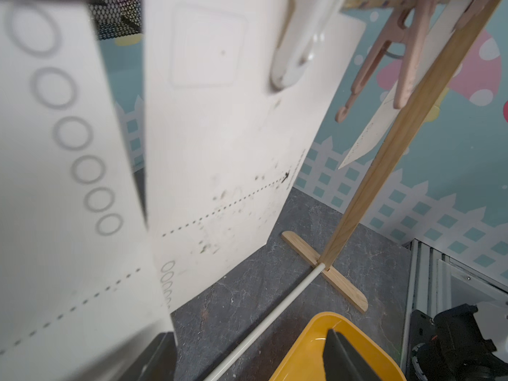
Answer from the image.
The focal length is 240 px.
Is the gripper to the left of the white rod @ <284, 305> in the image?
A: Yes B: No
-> A
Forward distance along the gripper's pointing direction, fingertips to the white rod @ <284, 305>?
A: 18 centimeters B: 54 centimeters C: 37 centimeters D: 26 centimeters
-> D
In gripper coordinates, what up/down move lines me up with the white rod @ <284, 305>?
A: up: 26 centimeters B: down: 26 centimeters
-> B
